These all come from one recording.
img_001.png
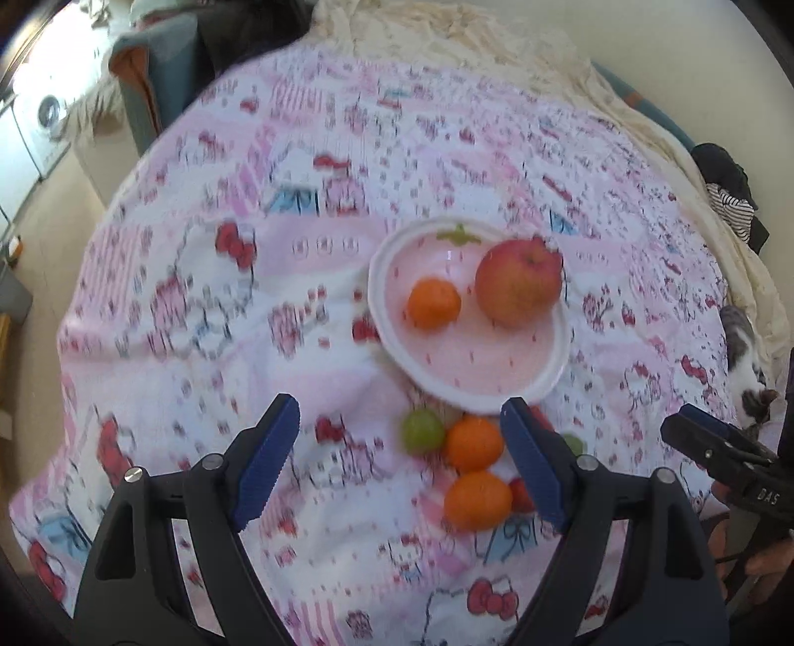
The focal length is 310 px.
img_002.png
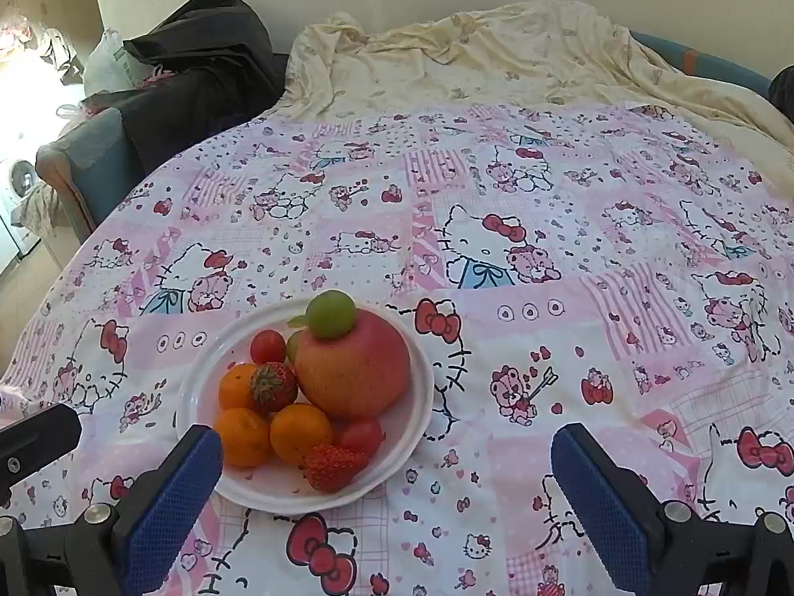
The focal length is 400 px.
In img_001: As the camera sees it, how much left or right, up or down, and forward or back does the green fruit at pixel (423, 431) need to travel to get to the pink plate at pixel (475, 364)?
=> right 2.0 inches; up 1.4 inches; forward 2.4 inches
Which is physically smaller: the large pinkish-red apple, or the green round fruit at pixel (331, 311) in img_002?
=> the green round fruit
